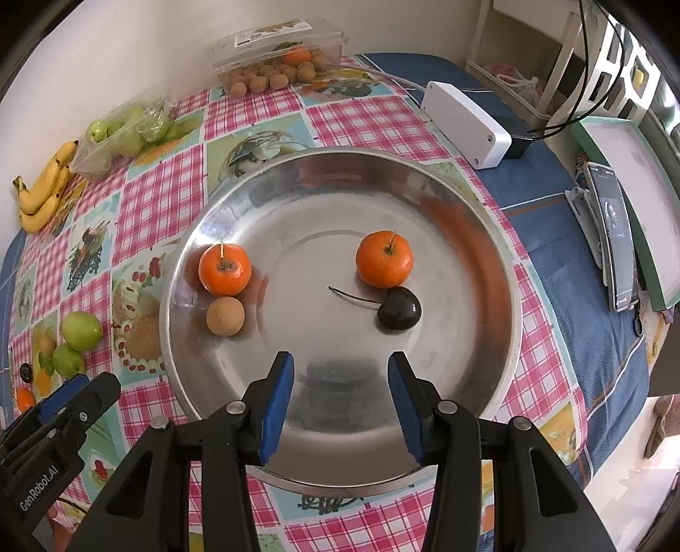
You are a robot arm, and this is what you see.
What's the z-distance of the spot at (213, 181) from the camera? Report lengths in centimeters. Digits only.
21.7

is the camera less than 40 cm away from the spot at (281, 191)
yes

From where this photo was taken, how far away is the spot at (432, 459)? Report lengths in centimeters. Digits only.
6.3

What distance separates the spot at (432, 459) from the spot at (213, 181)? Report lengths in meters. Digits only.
0.266

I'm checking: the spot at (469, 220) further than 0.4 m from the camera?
no

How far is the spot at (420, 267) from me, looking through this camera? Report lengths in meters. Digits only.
0.180

